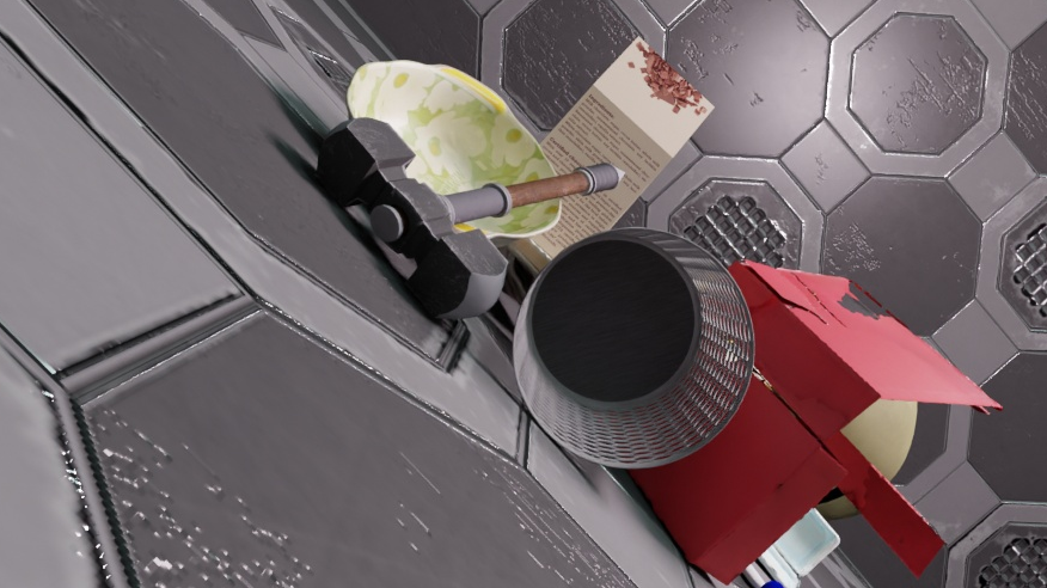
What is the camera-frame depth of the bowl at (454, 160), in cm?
85.9
